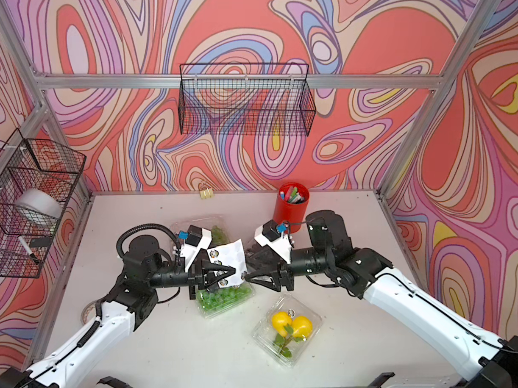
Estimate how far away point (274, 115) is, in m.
1.028
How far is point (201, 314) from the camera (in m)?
0.857
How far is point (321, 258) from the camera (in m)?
0.619
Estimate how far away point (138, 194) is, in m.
1.270
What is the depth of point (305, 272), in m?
0.636
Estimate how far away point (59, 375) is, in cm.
43.5
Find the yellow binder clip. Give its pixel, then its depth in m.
(206, 193), 1.203 m
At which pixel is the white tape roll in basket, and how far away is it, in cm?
(40, 202), 75.2 cm
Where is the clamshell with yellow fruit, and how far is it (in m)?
(288, 329), 0.826 m
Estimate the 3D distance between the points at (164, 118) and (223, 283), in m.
0.613
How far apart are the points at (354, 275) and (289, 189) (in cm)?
56.2
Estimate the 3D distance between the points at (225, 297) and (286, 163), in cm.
56.8
